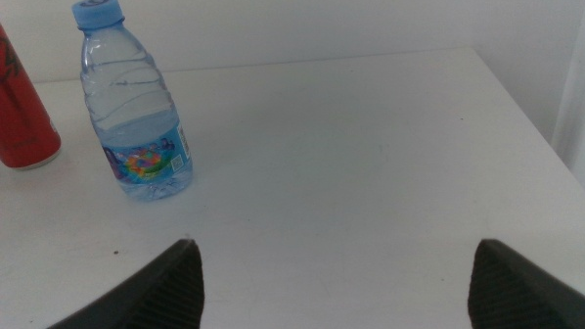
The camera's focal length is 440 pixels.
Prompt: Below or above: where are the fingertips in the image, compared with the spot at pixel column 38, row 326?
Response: Above.

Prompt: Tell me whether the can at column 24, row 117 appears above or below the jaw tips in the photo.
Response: Above.

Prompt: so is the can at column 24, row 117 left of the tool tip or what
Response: Yep.

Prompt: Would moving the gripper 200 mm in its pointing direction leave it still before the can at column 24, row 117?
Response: Yep.

